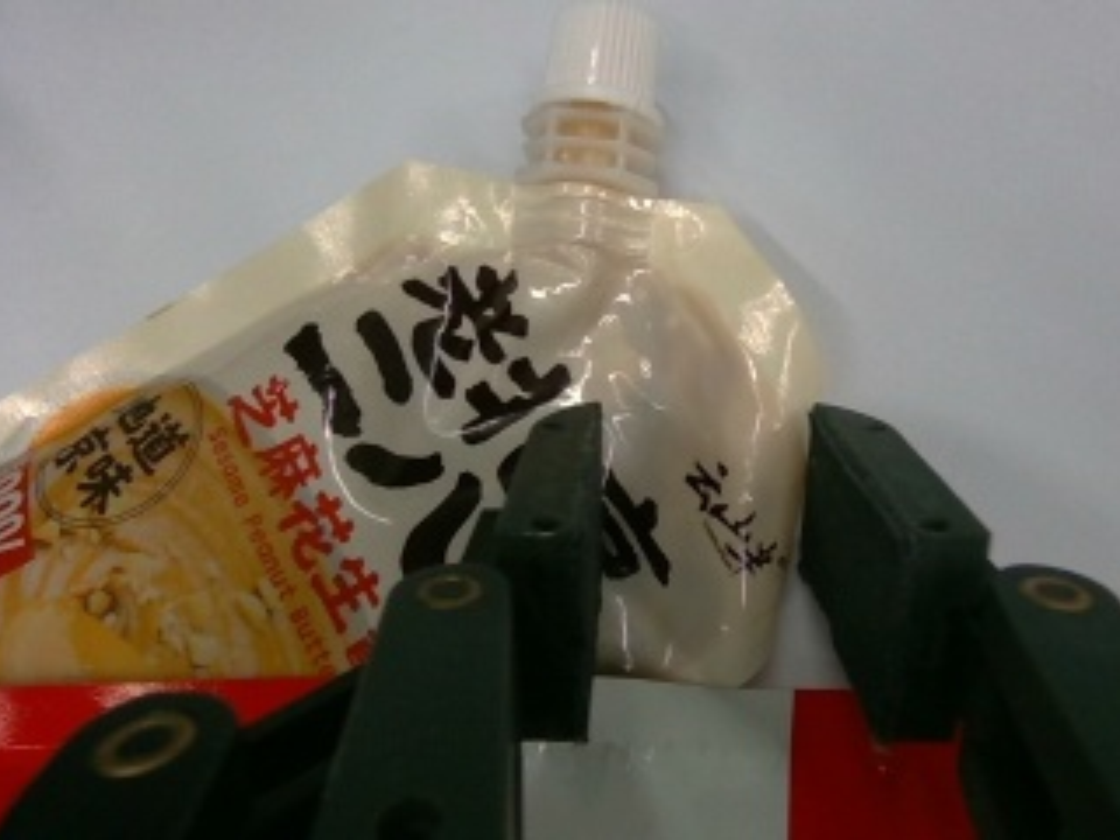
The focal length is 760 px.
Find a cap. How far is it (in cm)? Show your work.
Location: (607, 43)
Endpoints: (551, 48), (655, 64)
Size in pixels = sqrt((655 - 551)**2 + (64 - 48)**2) = 105 px
Real size ~ 1.6 cm
Depth = focal length * real size / size in pixels = 760 * 1.6 / 105 = 11.6 cm
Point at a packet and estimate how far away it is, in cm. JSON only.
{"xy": [169, 519], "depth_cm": 10.1}
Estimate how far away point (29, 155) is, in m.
0.141
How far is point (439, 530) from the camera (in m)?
0.104
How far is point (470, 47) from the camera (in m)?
0.137
